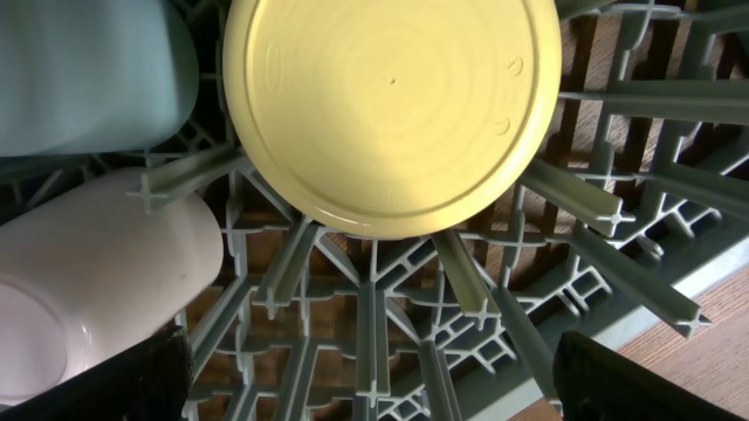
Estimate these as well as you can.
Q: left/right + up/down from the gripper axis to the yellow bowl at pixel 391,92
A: right 0.6 centimetres; up 5.6 centimetres
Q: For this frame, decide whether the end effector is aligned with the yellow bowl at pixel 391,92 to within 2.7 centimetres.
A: no
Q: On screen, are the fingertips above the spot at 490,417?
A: yes
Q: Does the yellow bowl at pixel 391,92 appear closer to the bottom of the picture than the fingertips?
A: no
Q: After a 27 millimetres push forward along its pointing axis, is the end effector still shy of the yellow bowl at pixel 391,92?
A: yes
